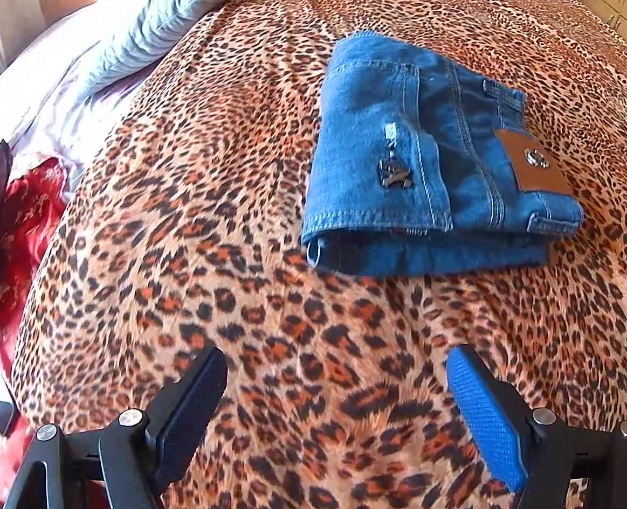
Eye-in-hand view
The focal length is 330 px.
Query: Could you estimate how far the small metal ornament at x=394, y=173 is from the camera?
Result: The small metal ornament at x=394, y=173 has a depth from the camera of 20.2 centimeters.
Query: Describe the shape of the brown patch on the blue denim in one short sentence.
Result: The brown patch is roughly rectangular.
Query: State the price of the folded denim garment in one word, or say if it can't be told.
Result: Unknown
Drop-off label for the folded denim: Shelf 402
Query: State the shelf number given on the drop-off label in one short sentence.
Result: The label gives shelf number 402.
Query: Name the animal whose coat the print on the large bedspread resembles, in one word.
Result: Leopard
